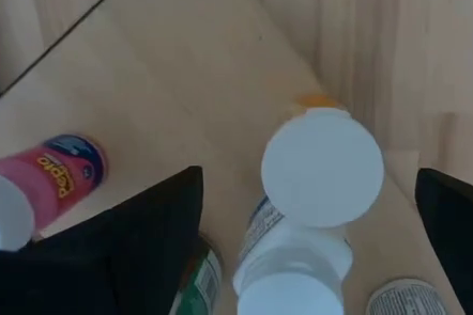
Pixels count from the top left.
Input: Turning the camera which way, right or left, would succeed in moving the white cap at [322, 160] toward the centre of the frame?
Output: right
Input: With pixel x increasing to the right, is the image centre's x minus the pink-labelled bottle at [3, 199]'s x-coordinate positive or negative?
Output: positive
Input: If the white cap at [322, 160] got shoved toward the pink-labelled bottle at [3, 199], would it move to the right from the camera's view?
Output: no
